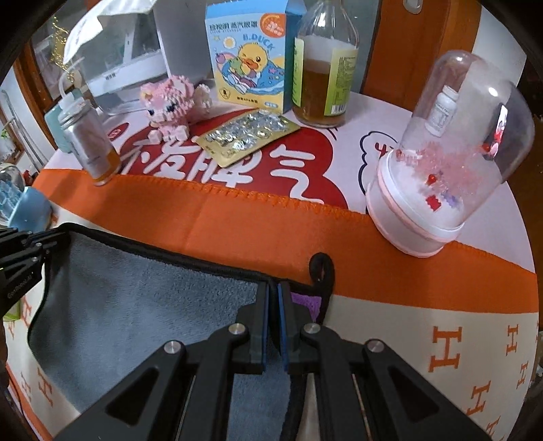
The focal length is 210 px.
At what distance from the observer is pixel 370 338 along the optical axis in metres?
0.131

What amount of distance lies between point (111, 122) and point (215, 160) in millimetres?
329

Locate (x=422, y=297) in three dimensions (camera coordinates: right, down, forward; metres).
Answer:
(0.133, 0.057, 0.142)

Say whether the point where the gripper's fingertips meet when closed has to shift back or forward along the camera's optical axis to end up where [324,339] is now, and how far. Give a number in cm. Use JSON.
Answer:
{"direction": "back", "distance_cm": 6.2}

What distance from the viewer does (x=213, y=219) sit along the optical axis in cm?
17.8

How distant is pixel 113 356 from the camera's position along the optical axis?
110 mm

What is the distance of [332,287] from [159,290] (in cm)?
13.2

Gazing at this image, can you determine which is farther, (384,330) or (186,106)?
(186,106)

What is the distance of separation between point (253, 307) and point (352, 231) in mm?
116

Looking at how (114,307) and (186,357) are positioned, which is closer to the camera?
(186,357)

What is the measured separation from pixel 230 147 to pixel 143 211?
0.118 m

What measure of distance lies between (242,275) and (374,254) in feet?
0.364

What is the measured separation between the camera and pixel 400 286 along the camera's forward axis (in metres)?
0.148

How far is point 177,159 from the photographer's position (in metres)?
0.218

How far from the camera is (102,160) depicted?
18.1 cm

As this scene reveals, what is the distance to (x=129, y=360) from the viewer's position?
11.1cm

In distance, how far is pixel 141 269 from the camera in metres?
0.147

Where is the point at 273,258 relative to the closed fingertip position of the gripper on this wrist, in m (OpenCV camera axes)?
(0.000, -0.017, 0.032)

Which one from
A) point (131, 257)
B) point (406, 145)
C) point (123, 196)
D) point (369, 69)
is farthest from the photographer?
point (369, 69)

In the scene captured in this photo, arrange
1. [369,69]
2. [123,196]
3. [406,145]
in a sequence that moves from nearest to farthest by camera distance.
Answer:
[406,145] → [123,196] → [369,69]

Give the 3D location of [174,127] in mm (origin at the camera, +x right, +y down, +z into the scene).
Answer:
(-127, -138, 226)

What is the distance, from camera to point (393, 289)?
0.485 ft

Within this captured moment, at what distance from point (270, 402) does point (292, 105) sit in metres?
0.325

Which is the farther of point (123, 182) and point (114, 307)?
point (123, 182)

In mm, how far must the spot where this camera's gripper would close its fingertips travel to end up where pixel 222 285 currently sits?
38

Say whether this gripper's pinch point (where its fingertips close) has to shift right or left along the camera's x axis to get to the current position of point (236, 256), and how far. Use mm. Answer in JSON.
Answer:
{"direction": "left", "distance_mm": 29}

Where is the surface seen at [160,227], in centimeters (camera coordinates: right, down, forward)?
(-10.4, -0.5, 17.5)
